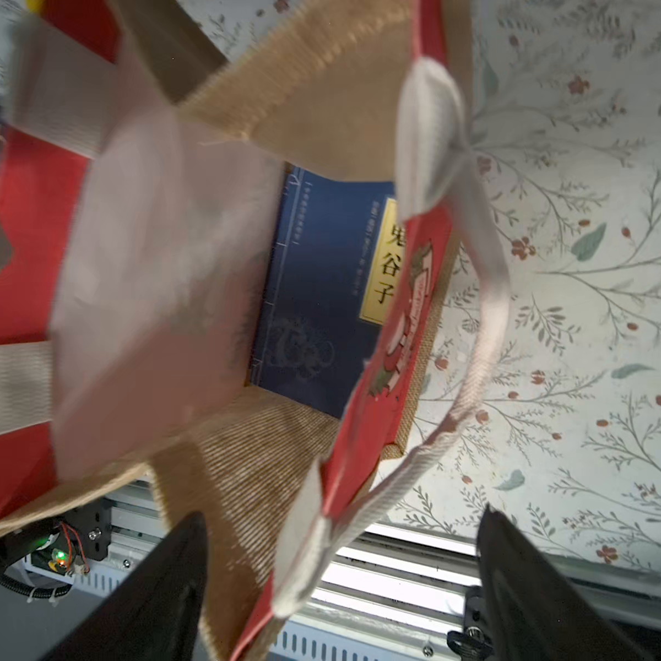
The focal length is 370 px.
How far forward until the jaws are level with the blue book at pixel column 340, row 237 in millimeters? approx. 219 millimetres
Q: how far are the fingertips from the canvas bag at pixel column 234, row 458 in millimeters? approx. 126 millimetres
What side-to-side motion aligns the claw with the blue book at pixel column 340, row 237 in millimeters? 9 millimetres left
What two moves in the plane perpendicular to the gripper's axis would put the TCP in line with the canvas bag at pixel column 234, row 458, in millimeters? 64 millimetres left, 63 millimetres down
